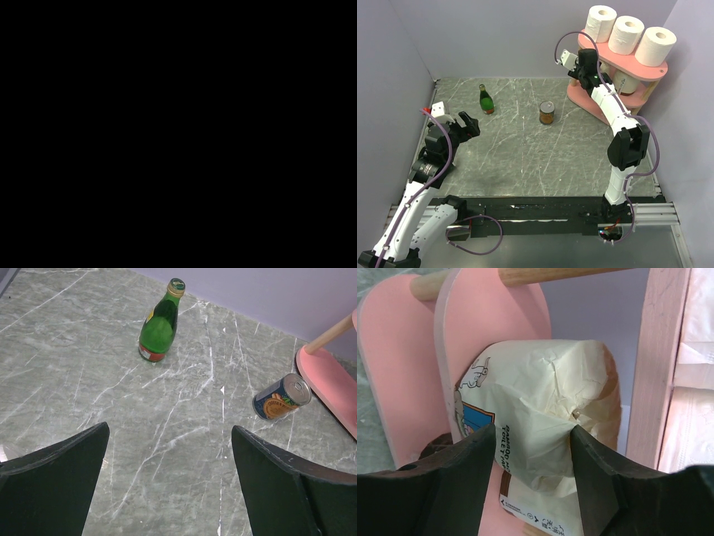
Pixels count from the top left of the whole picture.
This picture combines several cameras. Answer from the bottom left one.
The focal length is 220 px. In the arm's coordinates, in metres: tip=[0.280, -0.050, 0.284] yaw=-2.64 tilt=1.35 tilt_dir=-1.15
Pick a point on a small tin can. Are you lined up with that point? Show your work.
Small tin can: at (281, 398)
Where the gripper would land if it went straight down: (118, 477)
Gap right in the image ~ 0.306 m
Gap up in the image ~ 0.167 m
Image right, in the arm's axes = (cos(yaw), sin(yaw)) = (cos(-2.64), sin(-2.64)) = (-0.877, -0.481)
Image up, in the arm's axes = (-sin(yaw), cos(yaw)) = (0.481, -0.877)
Move = gap right * image right + gap up * image up = 0.306 * (-0.877, -0.481) + 0.167 * (0.481, -0.877) = (-0.188, -0.294) m
New position = tip + move = (0.280, -0.050) + (-0.188, -0.294) = (0.092, -0.344) m
Distance to move = sqrt((-0.188)**2 + (-0.294)**2) = 0.349 m
Lined up (within 0.02 m)? 0.349 >= 0.02, so no
